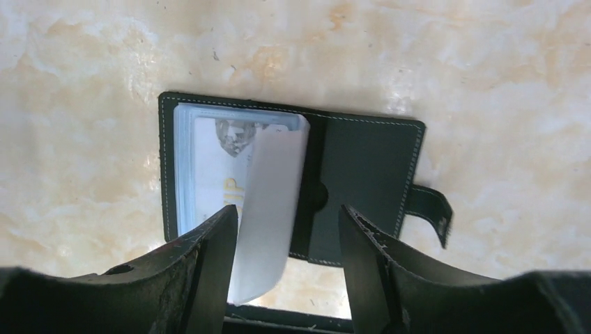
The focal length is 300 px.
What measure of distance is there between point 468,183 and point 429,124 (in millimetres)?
49

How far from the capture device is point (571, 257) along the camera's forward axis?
20.9cm

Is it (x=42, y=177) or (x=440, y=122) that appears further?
(x=42, y=177)

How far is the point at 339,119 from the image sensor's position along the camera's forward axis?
170mm

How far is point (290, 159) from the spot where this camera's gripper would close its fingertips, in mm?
32

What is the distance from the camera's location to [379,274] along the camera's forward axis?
8.1 cm

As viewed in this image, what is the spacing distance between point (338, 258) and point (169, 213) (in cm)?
11.7

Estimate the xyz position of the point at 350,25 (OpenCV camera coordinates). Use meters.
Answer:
(0.030, -0.078, 0.163)

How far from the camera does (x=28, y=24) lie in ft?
0.550

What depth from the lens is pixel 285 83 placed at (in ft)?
0.573

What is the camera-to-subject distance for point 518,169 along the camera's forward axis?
18.8 cm

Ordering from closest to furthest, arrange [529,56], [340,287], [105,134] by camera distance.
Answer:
[529,56]
[105,134]
[340,287]

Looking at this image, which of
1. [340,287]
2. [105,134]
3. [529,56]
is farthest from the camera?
[340,287]

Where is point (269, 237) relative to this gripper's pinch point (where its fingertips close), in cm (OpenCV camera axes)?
(-1.1, 1.9, 2.5)

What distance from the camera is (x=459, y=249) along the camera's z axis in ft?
0.687

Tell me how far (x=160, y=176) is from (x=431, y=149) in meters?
0.171

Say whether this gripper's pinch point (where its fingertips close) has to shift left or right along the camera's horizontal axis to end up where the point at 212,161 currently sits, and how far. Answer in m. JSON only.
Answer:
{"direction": "left", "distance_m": 0.045}

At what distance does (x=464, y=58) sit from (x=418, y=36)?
0.096ft

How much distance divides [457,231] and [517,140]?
0.069 meters

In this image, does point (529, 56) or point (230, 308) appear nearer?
point (529, 56)

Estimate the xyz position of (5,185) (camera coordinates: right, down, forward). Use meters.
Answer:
(-0.197, 0.011, 0.203)

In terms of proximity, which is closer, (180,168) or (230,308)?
(180,168)

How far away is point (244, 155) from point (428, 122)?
11.2cm

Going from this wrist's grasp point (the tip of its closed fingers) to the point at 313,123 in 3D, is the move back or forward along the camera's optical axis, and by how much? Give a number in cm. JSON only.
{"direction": "forward", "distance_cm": 2.4}

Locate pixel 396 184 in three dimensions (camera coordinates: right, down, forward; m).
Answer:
(0.062, 0.010, 0.184)

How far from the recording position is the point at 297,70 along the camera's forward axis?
172 mm

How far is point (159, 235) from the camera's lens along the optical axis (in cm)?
21.3
